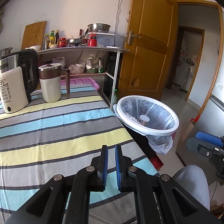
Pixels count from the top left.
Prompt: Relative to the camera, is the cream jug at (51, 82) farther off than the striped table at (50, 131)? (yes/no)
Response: Yes

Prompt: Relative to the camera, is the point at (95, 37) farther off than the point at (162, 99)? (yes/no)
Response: No

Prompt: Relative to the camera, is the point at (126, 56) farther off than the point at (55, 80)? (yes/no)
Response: Yes

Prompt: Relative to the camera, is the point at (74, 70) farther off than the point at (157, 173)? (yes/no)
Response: Yes

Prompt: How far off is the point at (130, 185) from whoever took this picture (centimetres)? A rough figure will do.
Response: 6

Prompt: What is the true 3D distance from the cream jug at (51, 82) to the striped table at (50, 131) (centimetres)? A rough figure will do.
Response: 17

